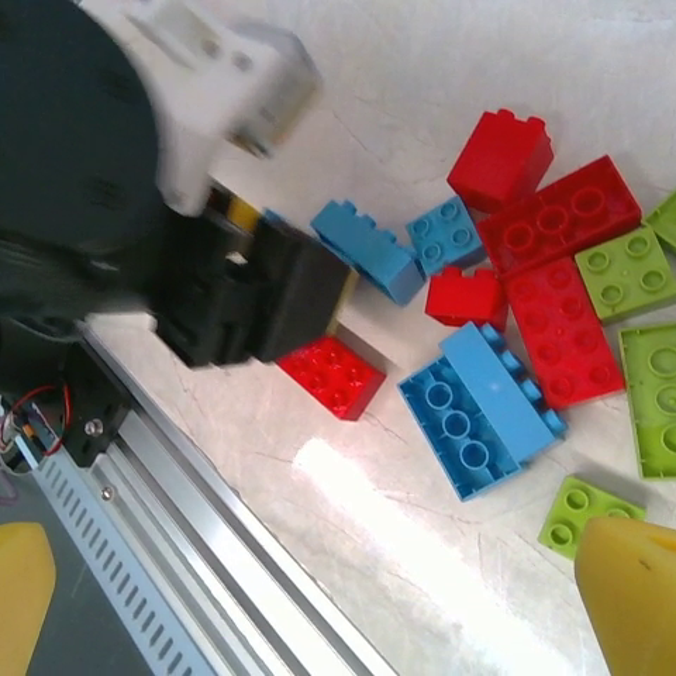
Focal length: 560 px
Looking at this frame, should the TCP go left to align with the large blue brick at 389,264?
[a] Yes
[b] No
[b]
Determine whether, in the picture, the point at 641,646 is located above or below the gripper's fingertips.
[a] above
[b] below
[b]
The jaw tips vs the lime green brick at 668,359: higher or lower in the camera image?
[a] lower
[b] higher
[a]
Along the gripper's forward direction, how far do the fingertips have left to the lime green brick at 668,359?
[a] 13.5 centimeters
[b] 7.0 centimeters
[a]
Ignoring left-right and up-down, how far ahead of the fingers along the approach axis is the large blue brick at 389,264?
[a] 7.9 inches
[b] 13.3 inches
[a]
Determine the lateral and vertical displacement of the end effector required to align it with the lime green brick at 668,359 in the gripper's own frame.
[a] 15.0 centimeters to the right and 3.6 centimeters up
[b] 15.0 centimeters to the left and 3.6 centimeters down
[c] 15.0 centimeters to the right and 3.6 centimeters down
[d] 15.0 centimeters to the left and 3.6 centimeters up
[c]
